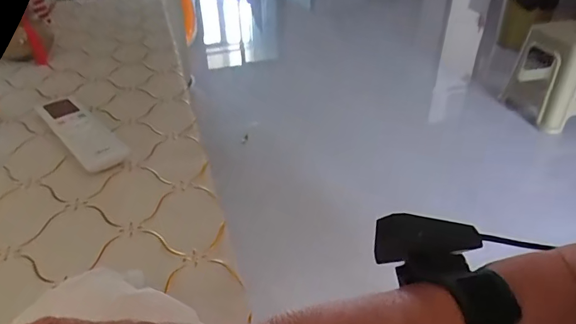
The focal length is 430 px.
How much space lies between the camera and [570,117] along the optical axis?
1396 millimetres

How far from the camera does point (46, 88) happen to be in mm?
628

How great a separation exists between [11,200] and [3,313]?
0.145 metres

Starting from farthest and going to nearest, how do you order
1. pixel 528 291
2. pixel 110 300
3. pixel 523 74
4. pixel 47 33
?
pixel 523 74 → pixel 47 33 → pixel 110 300 → pixel 528 291

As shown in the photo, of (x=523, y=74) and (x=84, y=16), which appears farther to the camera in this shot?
(x=523, y=74)

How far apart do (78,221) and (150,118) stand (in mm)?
184

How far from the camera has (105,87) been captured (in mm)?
631

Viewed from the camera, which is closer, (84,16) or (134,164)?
(134,164)

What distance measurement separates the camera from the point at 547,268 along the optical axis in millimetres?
261

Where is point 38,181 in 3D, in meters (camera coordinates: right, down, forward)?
(-0.260, 0.021, 0.450)

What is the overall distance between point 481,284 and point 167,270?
23.4 cm

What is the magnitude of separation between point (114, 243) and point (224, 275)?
111 millimetres

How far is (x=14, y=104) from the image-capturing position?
578 mm

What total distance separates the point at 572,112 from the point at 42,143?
4.869ft

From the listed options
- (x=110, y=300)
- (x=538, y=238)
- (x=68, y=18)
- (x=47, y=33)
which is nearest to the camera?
(x=110, y=300)

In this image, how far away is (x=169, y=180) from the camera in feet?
1.472

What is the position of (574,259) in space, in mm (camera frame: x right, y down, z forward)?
(171, 59, 258)

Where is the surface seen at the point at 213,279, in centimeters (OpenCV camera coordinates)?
(-5.9, 9.4, 34.3)

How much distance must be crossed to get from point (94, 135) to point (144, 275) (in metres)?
0.223

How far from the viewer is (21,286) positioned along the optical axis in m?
0.342

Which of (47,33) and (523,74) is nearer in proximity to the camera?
(47,33)

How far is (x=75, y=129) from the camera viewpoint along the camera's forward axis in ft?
1.667

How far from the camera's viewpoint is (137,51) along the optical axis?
0.713m
